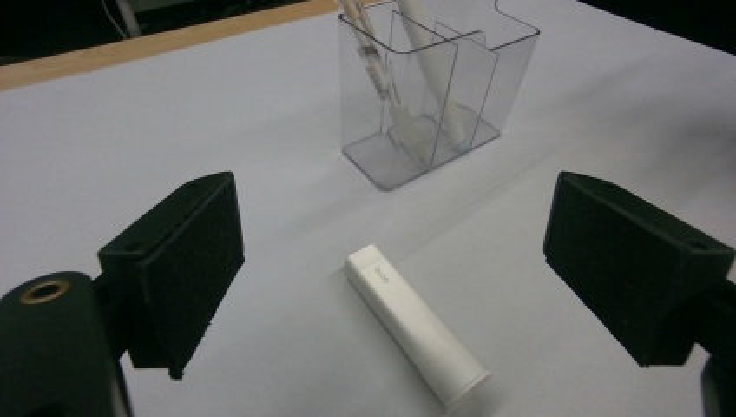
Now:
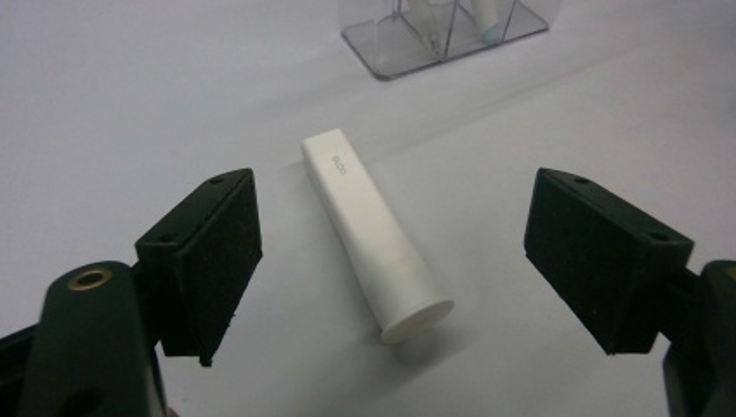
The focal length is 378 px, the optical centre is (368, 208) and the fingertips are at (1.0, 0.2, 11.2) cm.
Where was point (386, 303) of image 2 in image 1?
[446, 384]
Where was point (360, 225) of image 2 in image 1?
[410, 322]
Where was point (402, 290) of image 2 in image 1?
[457, 371]
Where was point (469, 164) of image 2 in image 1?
[470, 255]
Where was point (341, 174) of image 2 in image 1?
[385, 283]
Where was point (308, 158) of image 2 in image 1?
[353, 271]
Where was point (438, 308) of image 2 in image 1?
[483, 380]
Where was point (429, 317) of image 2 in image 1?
[476, 388]
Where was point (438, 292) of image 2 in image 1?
[481, 368]
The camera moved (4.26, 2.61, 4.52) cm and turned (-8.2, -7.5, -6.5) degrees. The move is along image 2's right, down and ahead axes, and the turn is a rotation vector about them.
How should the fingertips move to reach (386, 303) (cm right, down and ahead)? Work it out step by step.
Same point in image 1: (446, 384)
Lens distortion: small
Corrected for the turn = (446, 384) rotated by (8.2, 7.5, 6.5) degrees = (476, 336)
Disparity in x = 476 - 386 = 90 px
Pixels from centre = 476 - 368 = 108 px
Depth = (focal length * move right - pixels from centre * move ahead) / disparity = (378 * 4.26 - 108 * 4.52) / 90 = (1610.28 - 488.16) / 90 = 1122.12 / 90 = 12.5 cm
Right of the camera = (x - centre x) * depth / focal length = (386 - 368) * 12.5 / 378 = 0.6 cm
Down from the camera = (y - centre y) * depth / focal length = (303 - 208) * 12.5 / 378 = 3.1 cm
Offset = (right, down, depth) - fingertips = (0.6, 3.1, 12.5) - (1.0, 0.2, 11.2) = (-0.4, 2.9, 1.3) cm
Between the fingers? no
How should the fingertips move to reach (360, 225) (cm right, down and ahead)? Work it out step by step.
Same point in image 1: (410, 322)
Lens distortion: small
Corrected for the turn = (410, 322) rotated by (8.2, 7.5, 6.5) degrees = (449, 274)
Disparity in x = 449 - 360 = 89 px
Pixels from centre = 449 - 368 = 81 px
Depth = (focal length * move right - pixels from centre * move ahead) / disparity = (378 * 4.26 - 81 * 4.52) / 89 = (1610.28 - 366.12) / 89 = 1244.16 / 89 = 14.0 cm
Right of the camera = (x - centre x) * depth / focal length = (360 - 368) * 14.0 / 378 = -0.3 cm
Down from the camera = (y - centre y) * depth / focal length = (225 - 208) * 14.0 / 378 = 0.6 cm
Offset = (right, down, depth) - fingertips = (-0.3, 0.6, 14.0) - (1.0, 0.2, 11.2) = (-1.3, 0.4, 2.8) cm
Between the fingers? no
